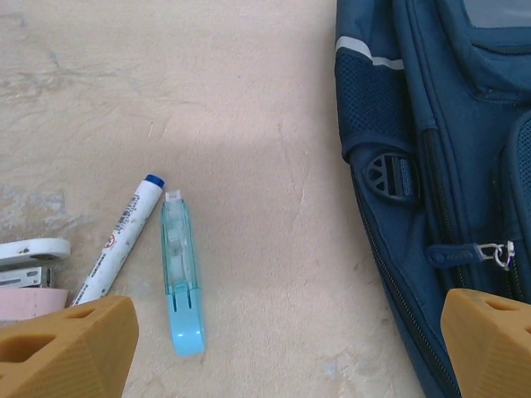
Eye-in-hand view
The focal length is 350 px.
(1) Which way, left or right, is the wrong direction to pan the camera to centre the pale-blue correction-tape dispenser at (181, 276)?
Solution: Right.
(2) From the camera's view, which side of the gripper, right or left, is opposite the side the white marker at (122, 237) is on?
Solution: Right.
